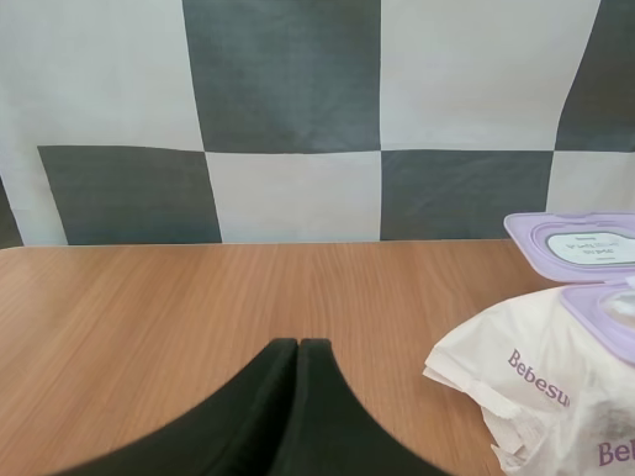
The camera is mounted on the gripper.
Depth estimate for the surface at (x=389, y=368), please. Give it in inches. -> 12.3 inches
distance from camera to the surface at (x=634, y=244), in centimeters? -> 29.0 centimeters
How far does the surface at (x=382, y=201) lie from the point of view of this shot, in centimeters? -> 44.1 centimeters
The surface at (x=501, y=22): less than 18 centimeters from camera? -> Nope
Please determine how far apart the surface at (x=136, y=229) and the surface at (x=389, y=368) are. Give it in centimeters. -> 29.5 centimeters
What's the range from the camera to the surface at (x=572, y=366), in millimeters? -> 214 millimeters
